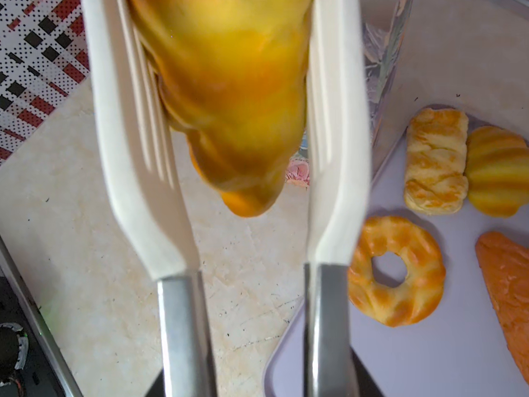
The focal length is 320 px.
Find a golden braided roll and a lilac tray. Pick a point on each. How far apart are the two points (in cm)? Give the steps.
Golden braided roll: pixel (402, 305), depth ≈ 31.7 cm
Lilac tray: pixel (443, 370), depth ≈ 31.4 cm
Difference in the image plane ≈ 7.1 cm
Depth difference = 31.7 - 31.4 = 0.3 cm
Total distance = √(difference in the image plane² + depth difference²) = √(7.1² + 0.3²) = 7.1 cm
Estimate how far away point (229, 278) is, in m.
0.393
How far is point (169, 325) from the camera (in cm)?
6.2
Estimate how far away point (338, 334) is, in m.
0.065
